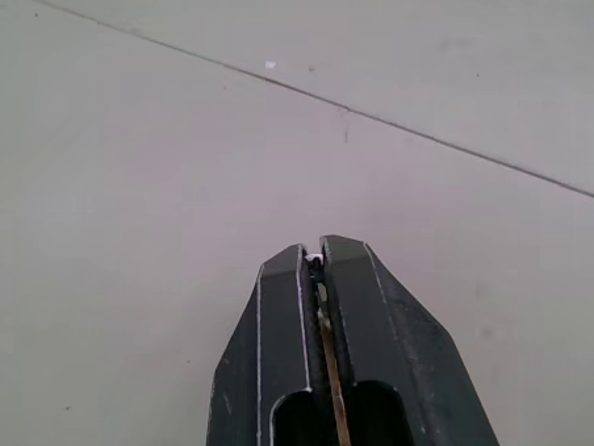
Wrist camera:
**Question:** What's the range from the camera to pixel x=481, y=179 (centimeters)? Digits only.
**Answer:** 17.5

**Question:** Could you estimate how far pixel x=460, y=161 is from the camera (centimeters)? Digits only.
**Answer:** 18.1

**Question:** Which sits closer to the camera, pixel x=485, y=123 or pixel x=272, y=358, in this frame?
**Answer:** pixel x=272, y=358

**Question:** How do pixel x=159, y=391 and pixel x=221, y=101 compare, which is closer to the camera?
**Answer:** pixel x=159, y=391

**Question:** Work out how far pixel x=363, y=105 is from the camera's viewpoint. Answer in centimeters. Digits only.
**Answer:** 20.2

